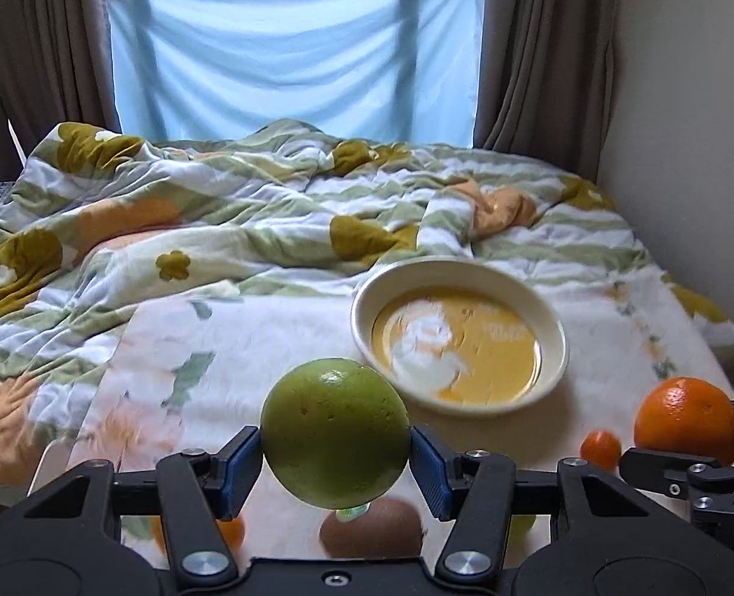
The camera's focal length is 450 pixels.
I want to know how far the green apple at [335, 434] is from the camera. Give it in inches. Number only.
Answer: 4.7
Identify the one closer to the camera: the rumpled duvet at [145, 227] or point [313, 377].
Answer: point [313, 377]
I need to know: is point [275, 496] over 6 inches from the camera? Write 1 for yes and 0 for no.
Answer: 1
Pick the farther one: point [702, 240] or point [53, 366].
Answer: point [702, 240]
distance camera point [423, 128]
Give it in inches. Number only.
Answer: 59.9
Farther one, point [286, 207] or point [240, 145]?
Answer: point [240, 145]
